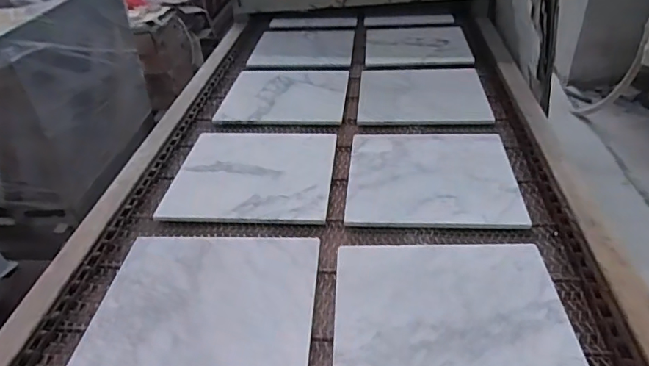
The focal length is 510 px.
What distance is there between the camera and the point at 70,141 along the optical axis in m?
1.774

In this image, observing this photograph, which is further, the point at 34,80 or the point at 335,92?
the point at 34,80

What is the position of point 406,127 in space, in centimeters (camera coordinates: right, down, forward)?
(18.1, -12.3, 113.7)

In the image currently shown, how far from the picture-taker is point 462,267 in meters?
0.744

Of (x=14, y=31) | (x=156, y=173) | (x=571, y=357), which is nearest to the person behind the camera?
(x=571, y=357)

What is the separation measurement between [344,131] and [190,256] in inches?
18.49

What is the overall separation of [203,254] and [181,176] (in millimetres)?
239

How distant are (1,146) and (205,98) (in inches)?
29.34

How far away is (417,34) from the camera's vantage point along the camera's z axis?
1.605 m

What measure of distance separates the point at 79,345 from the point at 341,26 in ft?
4.280

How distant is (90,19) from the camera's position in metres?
1.826

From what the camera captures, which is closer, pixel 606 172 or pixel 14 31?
pixel 14 31

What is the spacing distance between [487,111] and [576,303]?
1.859 ft

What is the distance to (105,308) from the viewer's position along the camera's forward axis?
0.718 meters

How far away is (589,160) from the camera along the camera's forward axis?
214.8 cm

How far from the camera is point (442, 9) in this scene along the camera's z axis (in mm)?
1710

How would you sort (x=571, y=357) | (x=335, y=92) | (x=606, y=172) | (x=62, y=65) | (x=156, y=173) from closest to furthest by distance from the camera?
1. (x=571, y=357)
2. (x=156, y=173)
3. (x=335, y=92)
4. (x=62, y=65)
5. (x=606, y=172)

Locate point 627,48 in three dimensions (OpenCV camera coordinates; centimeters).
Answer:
(144.0, -64.1, 244.4)

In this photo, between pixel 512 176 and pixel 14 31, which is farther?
pixel 14 31

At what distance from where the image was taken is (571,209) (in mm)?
858

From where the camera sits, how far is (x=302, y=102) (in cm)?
123.7

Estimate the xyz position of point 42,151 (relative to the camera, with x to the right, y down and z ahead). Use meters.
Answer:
(-0.915, -0.101, 1.665)

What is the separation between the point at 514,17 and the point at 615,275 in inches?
35.01
